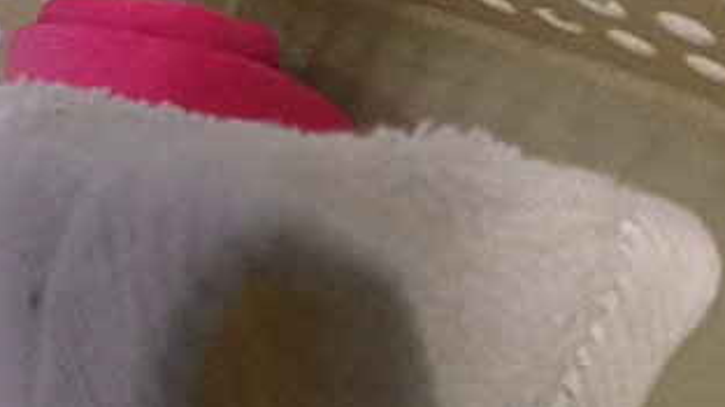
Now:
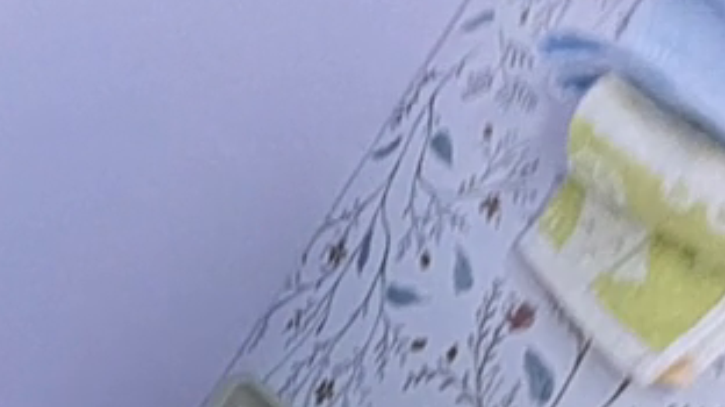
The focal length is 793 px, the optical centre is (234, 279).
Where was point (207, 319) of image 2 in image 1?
out of view
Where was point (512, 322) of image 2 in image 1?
out of view
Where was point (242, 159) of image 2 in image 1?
out of view
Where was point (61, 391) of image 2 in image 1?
out of view
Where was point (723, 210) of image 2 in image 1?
out of view
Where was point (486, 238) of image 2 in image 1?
out of view
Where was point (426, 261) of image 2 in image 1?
out of view
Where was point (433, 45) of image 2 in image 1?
out of view
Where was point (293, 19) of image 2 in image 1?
out of view
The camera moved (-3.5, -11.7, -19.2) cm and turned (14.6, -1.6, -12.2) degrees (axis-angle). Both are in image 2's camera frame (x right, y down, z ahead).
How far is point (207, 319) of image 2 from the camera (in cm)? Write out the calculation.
In image 1: out of view, so can't triangulate
Depth ~ 51.1 cm
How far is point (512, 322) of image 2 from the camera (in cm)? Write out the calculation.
In image 1: out of view, so can't triangulate
Depth ~ 38.4 cm
